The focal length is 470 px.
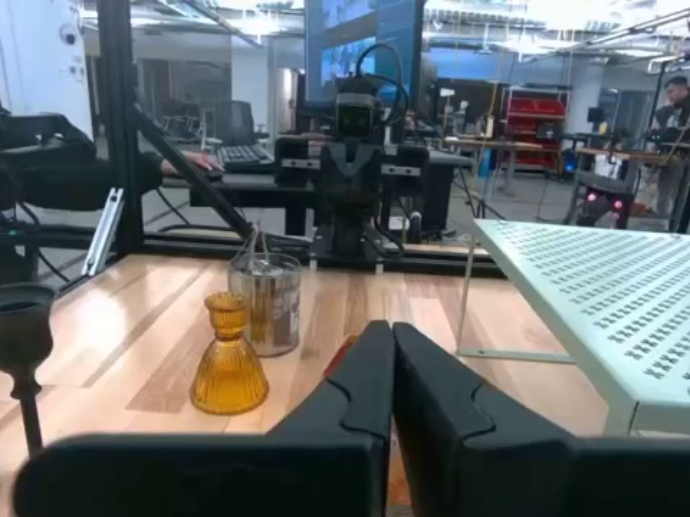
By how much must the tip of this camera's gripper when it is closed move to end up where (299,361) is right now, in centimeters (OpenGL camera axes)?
(-5.7, -8.5, -36.9)

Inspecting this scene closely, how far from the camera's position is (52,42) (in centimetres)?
335.2

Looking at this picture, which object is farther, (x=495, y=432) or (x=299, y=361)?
(x=299, y=361)

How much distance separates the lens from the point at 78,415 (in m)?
0.374

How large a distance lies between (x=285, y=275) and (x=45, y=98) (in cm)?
376.0

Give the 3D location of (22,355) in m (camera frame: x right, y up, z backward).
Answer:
(-0.128, -0.039, -0.186)

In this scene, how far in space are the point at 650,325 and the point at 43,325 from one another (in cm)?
28.4

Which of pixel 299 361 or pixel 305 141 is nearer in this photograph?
pixel 299 361

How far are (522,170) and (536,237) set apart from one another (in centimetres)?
432.0

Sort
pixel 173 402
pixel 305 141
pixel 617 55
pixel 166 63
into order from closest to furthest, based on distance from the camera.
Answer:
pixel 173 402 < pixel 305 141 < pixel 166 63 < pixel 617 55

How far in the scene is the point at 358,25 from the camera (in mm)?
1162

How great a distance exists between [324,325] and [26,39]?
3.806 m

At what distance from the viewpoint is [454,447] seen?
0.060 meters

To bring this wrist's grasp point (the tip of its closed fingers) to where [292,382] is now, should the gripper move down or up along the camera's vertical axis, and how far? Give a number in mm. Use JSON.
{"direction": "down", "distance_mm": 98}

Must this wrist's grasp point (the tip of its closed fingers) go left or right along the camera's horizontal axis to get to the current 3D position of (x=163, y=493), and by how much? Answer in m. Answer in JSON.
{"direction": "left", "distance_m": 0.025}

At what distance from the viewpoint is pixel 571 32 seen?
4.194 m

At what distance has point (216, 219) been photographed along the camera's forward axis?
95.0 centimetres

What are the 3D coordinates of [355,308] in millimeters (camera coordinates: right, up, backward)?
(15, -65, -617)

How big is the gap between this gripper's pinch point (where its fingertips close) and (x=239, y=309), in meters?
0.297

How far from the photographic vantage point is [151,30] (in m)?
3.739

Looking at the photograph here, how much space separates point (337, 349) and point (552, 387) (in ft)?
0.723

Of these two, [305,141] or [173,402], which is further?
[305,141]

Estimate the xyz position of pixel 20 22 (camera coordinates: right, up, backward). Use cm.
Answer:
(-221.6, 161.7, -322.0)

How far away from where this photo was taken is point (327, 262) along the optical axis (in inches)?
29.89

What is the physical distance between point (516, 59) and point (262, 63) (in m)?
2.287

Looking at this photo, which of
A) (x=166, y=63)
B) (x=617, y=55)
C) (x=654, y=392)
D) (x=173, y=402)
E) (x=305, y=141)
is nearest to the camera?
(x=654, y=392)

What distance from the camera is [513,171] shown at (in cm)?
420.5
